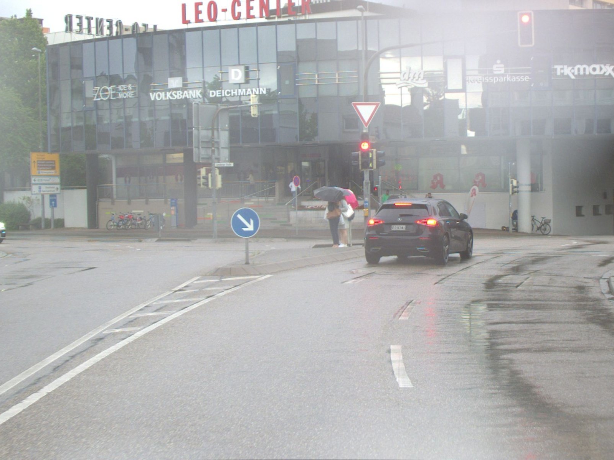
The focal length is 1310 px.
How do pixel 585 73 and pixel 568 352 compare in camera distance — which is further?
pixel 585 73

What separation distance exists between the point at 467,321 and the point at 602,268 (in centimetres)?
1149

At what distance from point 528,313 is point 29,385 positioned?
29.1ft

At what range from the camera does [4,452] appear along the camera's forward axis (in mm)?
8005

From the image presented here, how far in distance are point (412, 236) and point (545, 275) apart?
12.9 ft

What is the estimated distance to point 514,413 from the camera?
945 centimetres

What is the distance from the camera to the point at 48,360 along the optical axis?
1259 centimetres

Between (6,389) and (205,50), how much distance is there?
1576 centimetres

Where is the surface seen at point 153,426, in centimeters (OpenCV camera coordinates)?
(-104, 133, 891)

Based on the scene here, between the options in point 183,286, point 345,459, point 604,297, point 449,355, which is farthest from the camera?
point 183,286

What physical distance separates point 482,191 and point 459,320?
58.6 m

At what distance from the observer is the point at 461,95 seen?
73.4 meters

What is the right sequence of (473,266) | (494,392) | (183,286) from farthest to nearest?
1. (473,266)
2. (183,286)
3. (494,392)

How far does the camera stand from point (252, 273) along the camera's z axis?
24.6 m

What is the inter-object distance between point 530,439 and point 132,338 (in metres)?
6.68

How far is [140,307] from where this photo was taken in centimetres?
1824

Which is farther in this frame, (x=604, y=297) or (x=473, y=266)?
(x=473, y=266)

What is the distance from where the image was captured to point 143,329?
15177mm

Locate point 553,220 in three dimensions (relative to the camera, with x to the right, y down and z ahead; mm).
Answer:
(14717, -527, 78434)

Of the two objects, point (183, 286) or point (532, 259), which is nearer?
point (183, 286)

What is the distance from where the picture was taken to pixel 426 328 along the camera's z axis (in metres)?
15.6

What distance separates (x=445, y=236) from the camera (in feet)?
92.3

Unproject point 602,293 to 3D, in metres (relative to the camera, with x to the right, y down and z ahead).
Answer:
(4.83, 1.03, 21.51)
